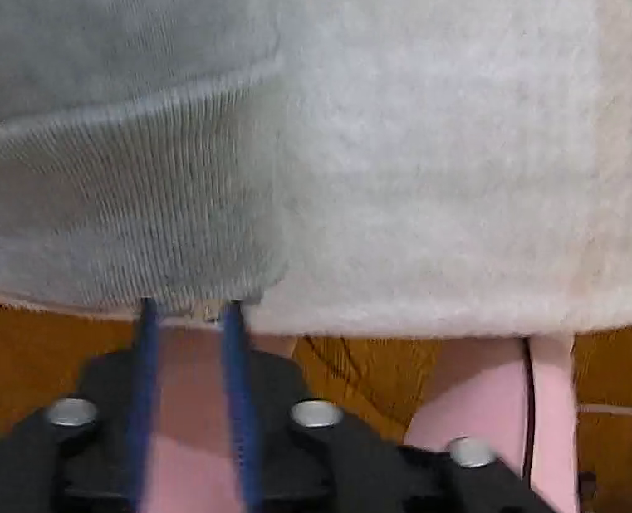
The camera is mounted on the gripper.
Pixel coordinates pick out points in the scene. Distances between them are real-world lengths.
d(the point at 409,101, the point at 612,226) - 9 centimeters.
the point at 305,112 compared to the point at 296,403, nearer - The point at 296,403.
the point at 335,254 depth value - 18 centimeters.
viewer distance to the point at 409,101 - 16 centimeters.
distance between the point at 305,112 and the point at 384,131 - 3 centimeters.
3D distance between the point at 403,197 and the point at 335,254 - 3 centimeters.
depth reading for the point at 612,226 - 17 centimeters.
